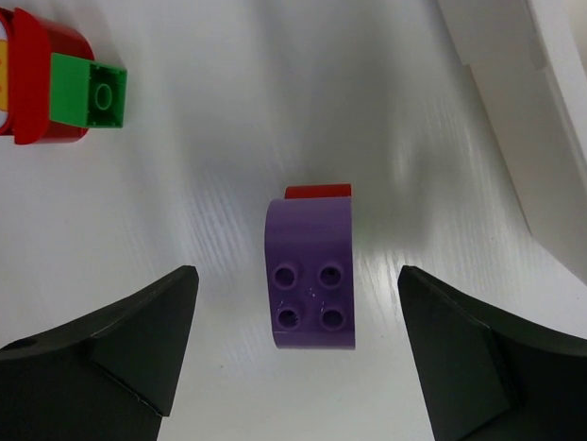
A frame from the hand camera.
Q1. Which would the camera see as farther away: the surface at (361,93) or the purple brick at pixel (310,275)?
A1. the surface at (361,93)

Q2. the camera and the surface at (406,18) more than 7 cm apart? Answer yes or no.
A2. yes

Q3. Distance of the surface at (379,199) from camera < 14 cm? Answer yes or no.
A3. no

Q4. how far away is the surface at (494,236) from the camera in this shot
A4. about 19.4 cm

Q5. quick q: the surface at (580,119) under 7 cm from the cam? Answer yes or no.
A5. no

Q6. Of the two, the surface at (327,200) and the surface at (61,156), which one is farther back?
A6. the surface at (61,156)

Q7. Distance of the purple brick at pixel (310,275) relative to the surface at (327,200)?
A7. about 2.9 cm

